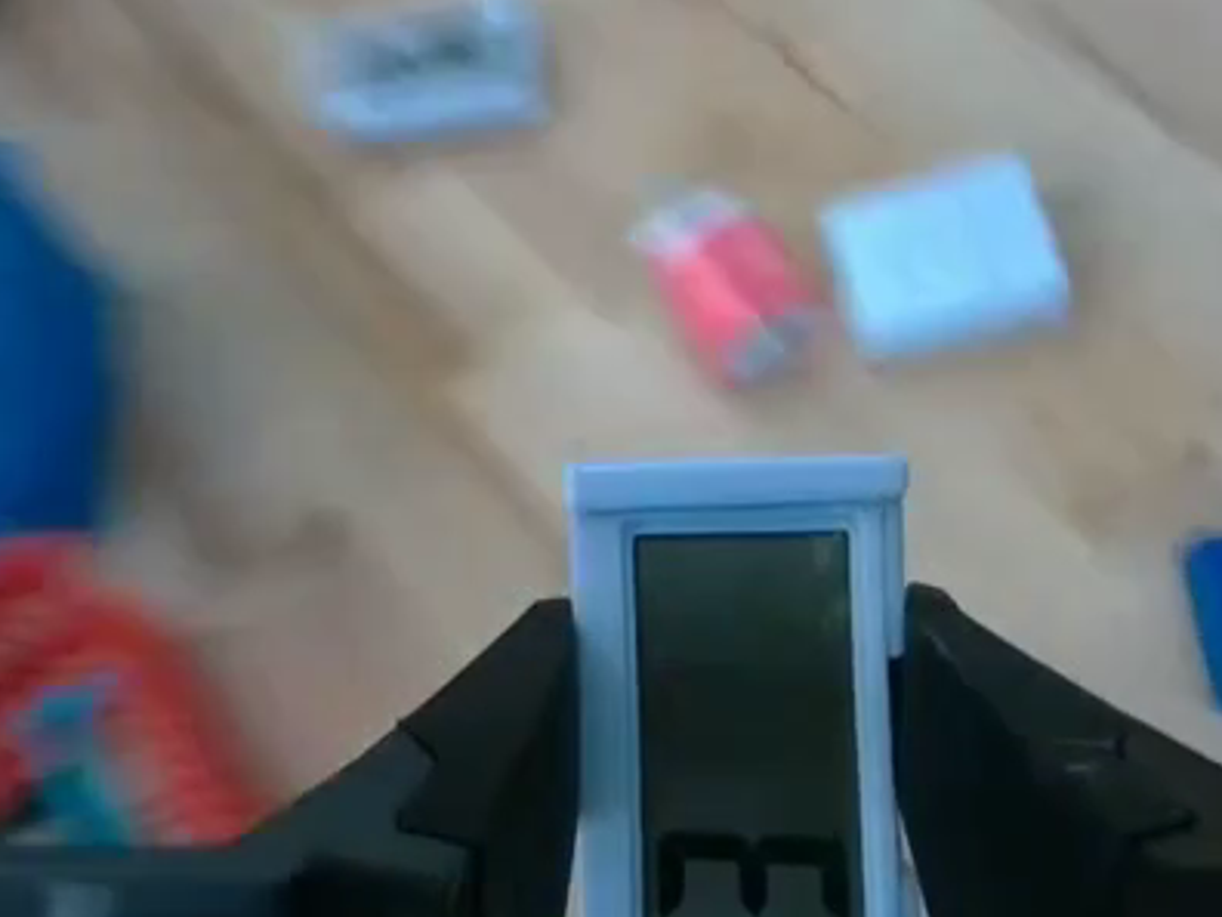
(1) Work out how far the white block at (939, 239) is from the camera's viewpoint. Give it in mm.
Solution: around 227 millimetres
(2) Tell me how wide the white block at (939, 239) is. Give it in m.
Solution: around 0.048 metres
